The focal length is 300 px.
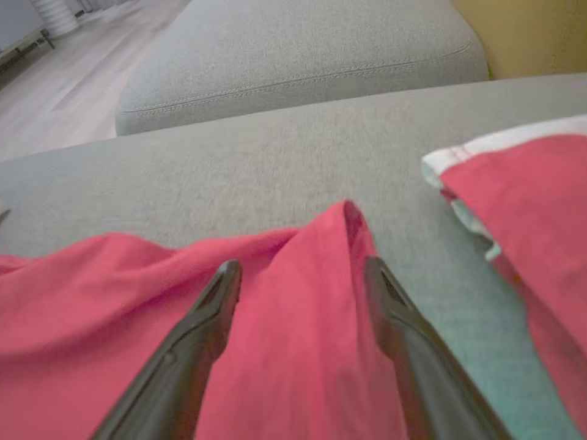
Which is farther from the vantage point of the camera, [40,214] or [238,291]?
[40,214]

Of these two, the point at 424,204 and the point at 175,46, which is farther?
the point at 175,46

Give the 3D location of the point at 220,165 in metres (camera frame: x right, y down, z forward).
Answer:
(-0.052, -0.039, 0.222)

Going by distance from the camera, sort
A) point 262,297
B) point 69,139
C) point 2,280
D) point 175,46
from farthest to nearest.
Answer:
point 69,139
point 175,46
point 2,280
point 262,297

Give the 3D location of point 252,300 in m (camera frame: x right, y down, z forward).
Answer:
(-0.018, 0.035, 0.128)

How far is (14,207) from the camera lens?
244 mm

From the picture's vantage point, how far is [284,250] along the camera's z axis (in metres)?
0.135

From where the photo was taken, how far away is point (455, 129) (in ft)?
0.665

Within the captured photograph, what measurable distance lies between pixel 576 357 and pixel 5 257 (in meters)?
0.280

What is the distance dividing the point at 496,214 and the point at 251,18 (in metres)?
0.517

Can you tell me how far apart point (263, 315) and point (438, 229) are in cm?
9.2

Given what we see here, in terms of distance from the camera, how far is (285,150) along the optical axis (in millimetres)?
220

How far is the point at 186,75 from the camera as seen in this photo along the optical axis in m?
0.438

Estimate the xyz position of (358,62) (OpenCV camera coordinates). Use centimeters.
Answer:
(8.1, -19.4, 38.6)

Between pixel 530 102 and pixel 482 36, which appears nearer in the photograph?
pixel 530 102

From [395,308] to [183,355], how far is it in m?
0.056

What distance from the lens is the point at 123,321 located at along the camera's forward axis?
132mm

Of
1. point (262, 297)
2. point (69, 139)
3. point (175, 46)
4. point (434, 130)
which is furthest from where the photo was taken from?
point (69, 139)

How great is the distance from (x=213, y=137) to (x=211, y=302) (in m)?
0.202

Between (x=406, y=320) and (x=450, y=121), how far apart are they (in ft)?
0.598

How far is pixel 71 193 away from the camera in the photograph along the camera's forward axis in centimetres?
23.9

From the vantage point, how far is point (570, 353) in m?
0.094

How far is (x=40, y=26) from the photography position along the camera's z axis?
222.6 centimetres
